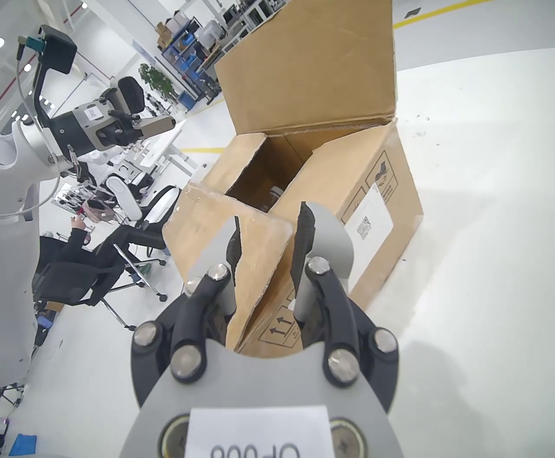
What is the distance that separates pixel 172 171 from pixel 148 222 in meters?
2.065

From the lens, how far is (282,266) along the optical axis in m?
0.168

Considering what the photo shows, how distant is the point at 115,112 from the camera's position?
274 mm

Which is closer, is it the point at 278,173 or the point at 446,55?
the point at 278,173

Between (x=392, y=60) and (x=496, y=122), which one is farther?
(x=496, y=122)

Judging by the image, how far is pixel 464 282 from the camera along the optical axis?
0.682 feet

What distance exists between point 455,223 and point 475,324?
112 mm

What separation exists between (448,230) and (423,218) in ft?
0.102

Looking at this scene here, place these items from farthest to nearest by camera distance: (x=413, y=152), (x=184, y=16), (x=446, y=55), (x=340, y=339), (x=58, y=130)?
1. (x=184, y=16)
2. (x=446, y=55)
3. (x=413, y=152)
4. (x=58, y=130)
5. (x=340, y=339)

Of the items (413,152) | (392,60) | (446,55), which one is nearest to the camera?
(392,60)

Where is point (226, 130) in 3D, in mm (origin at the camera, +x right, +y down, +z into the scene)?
(-673, -1272, 3041)

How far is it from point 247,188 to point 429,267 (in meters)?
0.297

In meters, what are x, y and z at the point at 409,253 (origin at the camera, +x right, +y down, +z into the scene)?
(0.170, 0.045, 0.254)

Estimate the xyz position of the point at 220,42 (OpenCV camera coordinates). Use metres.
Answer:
(-1.085, -3.634, 4.173)

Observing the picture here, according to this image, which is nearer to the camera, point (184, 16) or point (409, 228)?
point (409, 228)

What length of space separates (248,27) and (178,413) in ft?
17.330

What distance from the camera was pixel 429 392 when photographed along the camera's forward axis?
0.595 feet

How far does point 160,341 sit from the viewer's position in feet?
0.208

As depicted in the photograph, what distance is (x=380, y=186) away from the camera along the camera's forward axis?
186mm

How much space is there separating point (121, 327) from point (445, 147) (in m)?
2.648

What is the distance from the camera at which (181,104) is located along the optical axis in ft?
18.303

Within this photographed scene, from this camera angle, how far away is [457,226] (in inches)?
9.26

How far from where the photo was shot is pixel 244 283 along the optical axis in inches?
6.61
